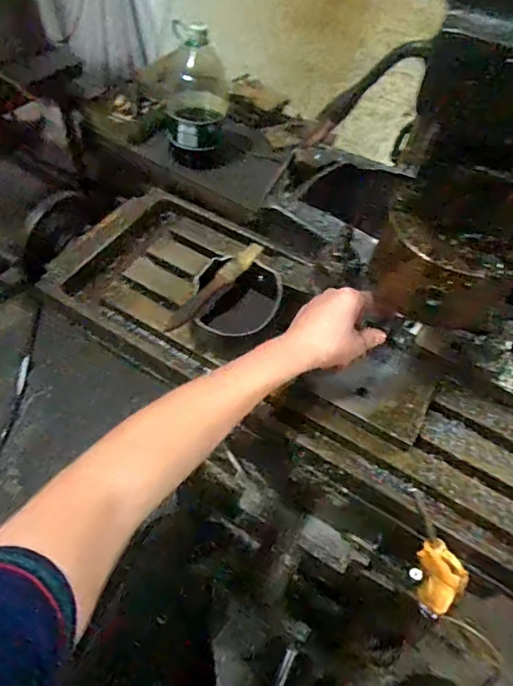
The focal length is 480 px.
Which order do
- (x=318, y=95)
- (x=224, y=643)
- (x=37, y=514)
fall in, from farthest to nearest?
(x=318, y=95), (x=224, y=643), (x=37, y=514)

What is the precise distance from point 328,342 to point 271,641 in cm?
38.9

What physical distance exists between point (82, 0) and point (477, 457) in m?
2.02

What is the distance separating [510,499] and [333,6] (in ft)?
5.22

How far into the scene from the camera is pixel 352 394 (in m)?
0.51

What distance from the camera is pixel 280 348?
412mm

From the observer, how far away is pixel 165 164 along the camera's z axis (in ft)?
5.59

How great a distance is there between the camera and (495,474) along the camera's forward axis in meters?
0.49

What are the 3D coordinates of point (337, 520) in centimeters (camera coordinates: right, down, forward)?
(10.0, 22.0, 60.8)

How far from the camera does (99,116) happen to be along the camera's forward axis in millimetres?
1586

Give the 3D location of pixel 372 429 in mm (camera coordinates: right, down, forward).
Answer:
(119, 88, 500)

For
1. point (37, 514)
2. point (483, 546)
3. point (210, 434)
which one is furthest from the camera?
point (483, 546)

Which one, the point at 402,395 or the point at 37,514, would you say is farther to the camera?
the point at 402,395

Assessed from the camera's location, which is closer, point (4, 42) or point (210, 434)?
point (210, 434)

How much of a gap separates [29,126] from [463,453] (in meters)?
1.42

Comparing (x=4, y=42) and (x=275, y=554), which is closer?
(x=275, y=554)

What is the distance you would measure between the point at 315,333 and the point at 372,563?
33.5 centimetres

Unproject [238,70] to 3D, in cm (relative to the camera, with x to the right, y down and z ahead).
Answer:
(-6.6, -97.6, 165.1)

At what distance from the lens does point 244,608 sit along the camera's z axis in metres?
0.61

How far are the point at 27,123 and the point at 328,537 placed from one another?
4.481 feet

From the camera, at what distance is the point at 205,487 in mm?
678

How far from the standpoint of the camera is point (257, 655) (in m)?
0.58

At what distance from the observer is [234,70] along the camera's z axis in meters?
1.67
